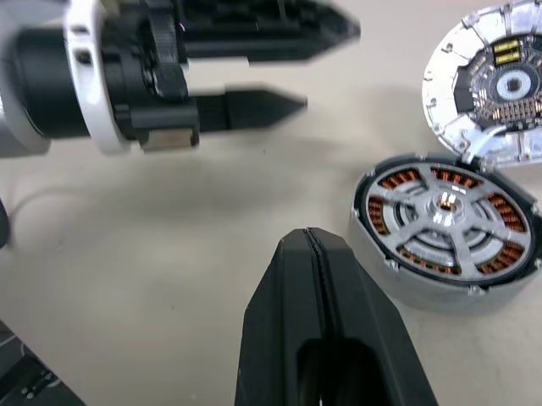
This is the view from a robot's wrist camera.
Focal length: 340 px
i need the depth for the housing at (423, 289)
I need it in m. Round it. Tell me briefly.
Maybe 0.15 metres.
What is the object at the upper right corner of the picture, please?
A round metal cover with a circuit board
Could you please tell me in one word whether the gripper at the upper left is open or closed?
Open
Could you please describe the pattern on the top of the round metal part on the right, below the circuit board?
It has silver spokes radiating from a central hub, with copper-coloured windings showing around the rim.
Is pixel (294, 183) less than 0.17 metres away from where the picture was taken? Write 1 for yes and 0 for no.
0
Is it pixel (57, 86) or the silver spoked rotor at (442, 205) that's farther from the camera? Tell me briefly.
The more distant is the silver spoked rotor at (442, 205).
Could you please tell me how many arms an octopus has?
An octopus has eight arms.
